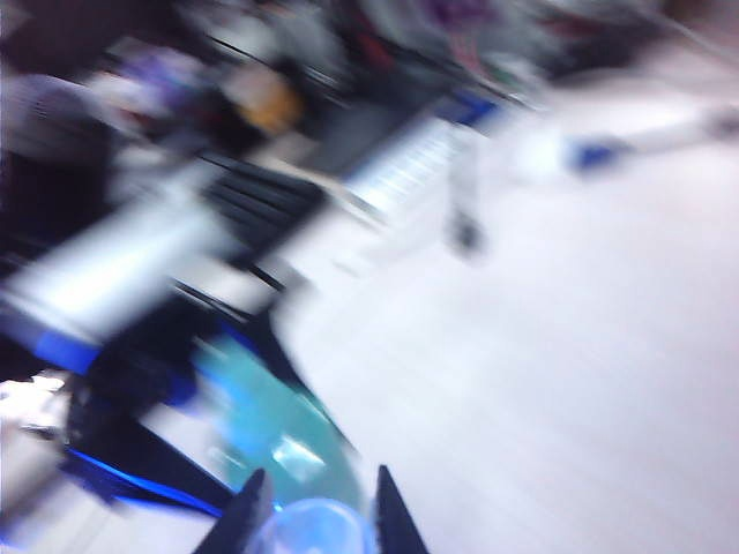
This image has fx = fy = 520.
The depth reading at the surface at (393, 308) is 16.7 in.
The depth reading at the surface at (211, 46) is 42.2 in.
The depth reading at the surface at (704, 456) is 9.3 in.
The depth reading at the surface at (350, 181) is 23.6 in.
